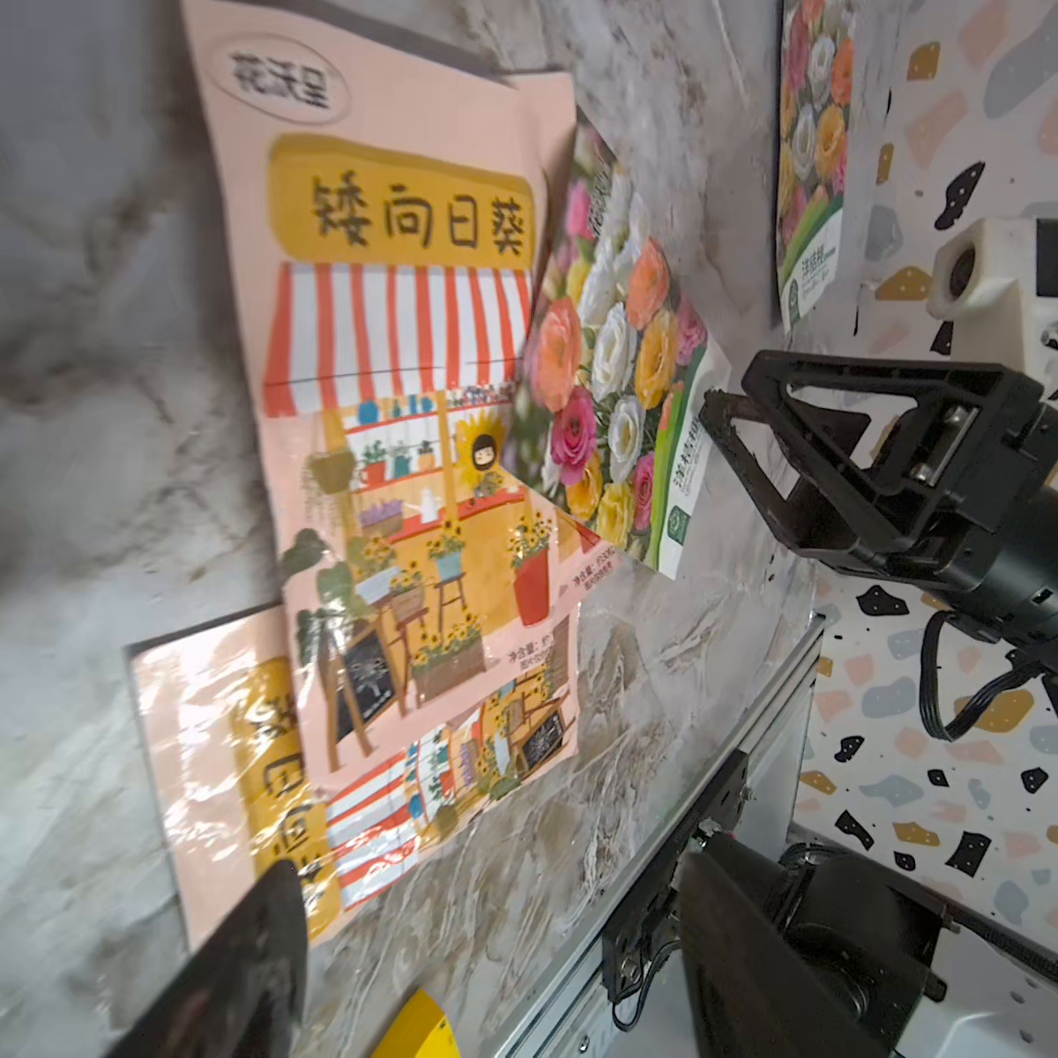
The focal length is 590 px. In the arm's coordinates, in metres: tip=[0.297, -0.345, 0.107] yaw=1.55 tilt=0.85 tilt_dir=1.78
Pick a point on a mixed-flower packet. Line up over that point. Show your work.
Mixed-flower packet: pixel (621, 368)
Going straight down, the gripper lands at: (237, 689)
Offset right in the image ~ 0.172 m
Offset up in the image ~ 0.072 m
Image right, in the arm's axes = (cos(yaw), sin(yaw)) = (cos(1.55), sin(1.55)) = (0.021, 1.000)
Image up, in the arm's axes = (-sin(yaw), cos(yaw)) = (-1.000, 0.021)
Move = offset right * image right + offset up * image up = 0.172 * (0.021, 1.000) + 0.072 * (-1.000, 0.021) = (-0.068, 0.174) m
Goal = tip + move = (0.297, -0.345) + (-0.068, 0.174) = (0.229, -0.171) m
Length of the move = sqrt((-0.068)**2 + 0.174**2) = 0.187 m
Lined up before the move (within 0.02 m)? 0.187 >= 0.02, so no
